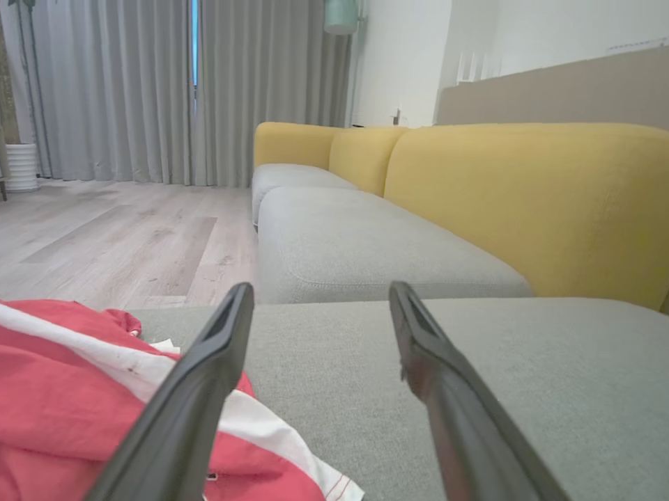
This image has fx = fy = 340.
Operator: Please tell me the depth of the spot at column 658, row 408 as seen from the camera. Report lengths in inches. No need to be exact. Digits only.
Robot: 12
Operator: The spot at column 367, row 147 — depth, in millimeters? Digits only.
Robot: 1925
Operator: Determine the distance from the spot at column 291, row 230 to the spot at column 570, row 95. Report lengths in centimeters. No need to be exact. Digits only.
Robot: 99
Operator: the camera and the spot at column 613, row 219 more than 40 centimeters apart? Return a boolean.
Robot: true
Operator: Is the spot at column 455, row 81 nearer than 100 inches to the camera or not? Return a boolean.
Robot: true
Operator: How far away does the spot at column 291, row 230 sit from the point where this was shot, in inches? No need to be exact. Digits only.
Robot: 34
